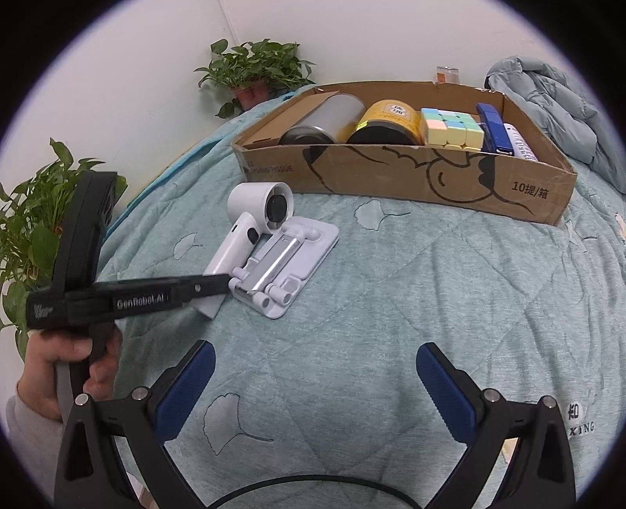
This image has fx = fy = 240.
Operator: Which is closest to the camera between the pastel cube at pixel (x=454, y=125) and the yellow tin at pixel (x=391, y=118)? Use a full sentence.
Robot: Out of the pastel cube at pixel (x=454, y=125) and the yellow tin at pixel (x=391, y=118), closest to the camera is the pastel cube.
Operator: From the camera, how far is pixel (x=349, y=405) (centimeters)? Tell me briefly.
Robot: The camera is separated from pixel (x=349, y=405) by 13.4 centimetres.
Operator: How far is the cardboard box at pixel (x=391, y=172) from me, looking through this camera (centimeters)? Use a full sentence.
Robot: The estimated depth of the cardboard box at pixel (x=391, y=172) from the camera is 21.6 centimetres.
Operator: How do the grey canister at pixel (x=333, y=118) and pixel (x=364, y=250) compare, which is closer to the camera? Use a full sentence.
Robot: In this photo, of the grey canister at pixel (x=333, y=118) and pixel (x=364, y=250), the one closer to the camera is pixel (x=364, y=250).
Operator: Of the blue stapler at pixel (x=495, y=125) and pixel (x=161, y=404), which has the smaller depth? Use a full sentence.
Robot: For the blue stapler at pixel (x=495, y=125) versus pixel (x=161, y=404), closer to the camera is pixel (x=161, y=404).
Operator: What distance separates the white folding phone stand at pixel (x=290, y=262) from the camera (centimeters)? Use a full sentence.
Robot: Along the camera's viewing axis, the white folding phone stand at pixel (x=290, y=262) is 21.5 centimetres out.
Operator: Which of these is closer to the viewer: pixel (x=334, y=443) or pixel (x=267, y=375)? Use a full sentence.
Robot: Of pixel (x=334, y=443) and pixel (x=267, y=375), the camera is closer to pixel (x=334, y=443).
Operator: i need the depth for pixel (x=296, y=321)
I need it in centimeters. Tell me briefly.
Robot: Measured from the camera, pixel (x=296, y=321) is 18.2 centimetres away.
